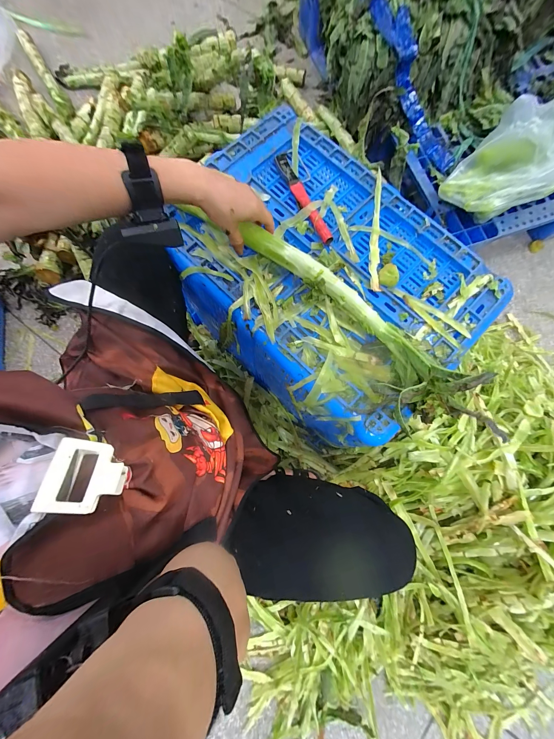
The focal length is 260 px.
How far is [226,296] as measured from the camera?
451 millimetres

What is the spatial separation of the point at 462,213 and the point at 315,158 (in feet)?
1.599

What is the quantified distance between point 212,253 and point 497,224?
79.6 centimetres

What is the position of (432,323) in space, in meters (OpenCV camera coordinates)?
(0.261, -0.074, 0.429)

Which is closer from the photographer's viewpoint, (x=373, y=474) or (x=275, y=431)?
(x=373, y=474)

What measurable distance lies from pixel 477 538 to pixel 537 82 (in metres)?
1.375

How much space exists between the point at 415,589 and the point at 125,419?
67.5 cm

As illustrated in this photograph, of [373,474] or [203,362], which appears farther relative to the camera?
[373,474]

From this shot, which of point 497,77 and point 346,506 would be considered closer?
point 346,506

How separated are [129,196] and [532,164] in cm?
86.9

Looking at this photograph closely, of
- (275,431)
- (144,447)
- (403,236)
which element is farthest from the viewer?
(275,431)

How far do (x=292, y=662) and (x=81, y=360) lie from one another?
2.663ft

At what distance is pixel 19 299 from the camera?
33.71 inches

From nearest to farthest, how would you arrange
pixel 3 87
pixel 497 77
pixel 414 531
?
1. pixel 414 531
2. pixel 497 77
3. pixel 3 87

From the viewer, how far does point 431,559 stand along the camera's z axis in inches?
20.48

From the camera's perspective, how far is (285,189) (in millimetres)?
505

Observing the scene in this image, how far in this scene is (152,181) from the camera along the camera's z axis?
0.305m

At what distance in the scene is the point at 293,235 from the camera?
476 millimetres

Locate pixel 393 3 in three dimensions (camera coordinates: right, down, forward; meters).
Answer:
(0.319, -0.987, 0.751)

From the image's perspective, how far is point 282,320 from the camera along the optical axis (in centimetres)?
42.8

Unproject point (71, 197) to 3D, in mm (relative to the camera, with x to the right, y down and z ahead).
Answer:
(-219, -181, 290)

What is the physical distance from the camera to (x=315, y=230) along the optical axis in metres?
0.467

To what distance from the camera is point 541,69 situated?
0.883 m
